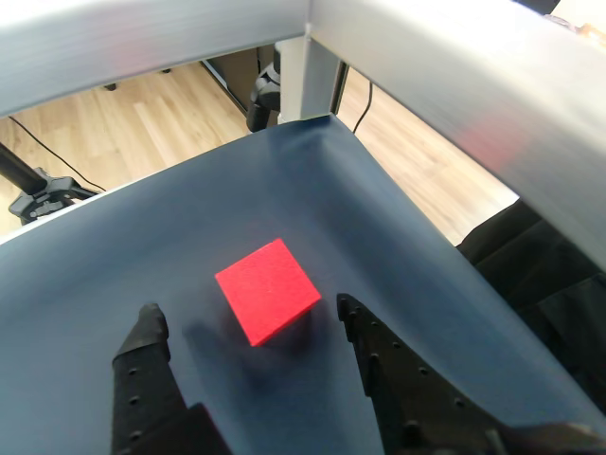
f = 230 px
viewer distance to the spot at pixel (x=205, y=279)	152 mm
